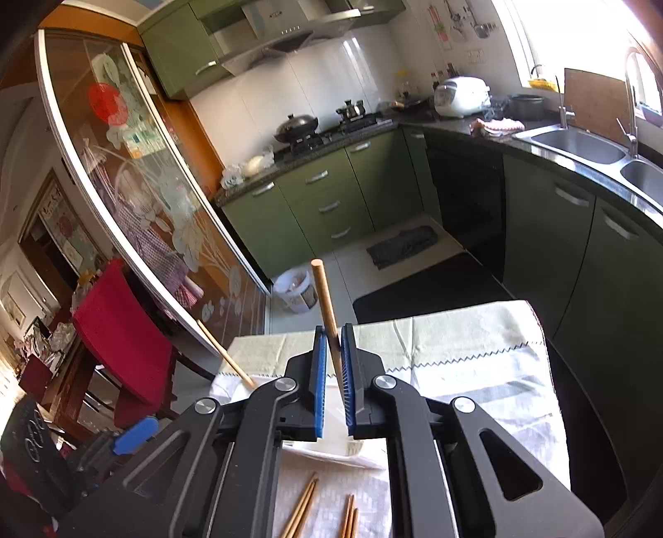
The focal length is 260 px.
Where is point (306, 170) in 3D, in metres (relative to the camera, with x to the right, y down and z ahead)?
(-0.140, -0.628, 1.465)

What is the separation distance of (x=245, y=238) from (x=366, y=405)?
1713 millimetres

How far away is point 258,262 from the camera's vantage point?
70.85 inches

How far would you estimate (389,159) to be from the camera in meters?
1.491

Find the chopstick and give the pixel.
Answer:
(325, 302)

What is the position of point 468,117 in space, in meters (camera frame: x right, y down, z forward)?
(0.695, -0.782, 0.966)

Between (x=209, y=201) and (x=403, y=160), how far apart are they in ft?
4.167

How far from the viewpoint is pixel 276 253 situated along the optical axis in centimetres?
178.1

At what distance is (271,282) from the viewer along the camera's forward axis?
76.26 inches

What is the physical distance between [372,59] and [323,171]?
3.773 ft

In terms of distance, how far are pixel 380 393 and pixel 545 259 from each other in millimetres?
945

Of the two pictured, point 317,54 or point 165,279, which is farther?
point 317,54

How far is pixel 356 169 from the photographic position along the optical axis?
1.504m

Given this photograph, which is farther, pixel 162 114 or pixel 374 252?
pixel 374 252

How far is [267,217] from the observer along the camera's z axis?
160.1cm

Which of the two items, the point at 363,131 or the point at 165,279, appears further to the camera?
the point at 363,131

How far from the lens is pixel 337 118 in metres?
1.743

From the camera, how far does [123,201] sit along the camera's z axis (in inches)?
27.22
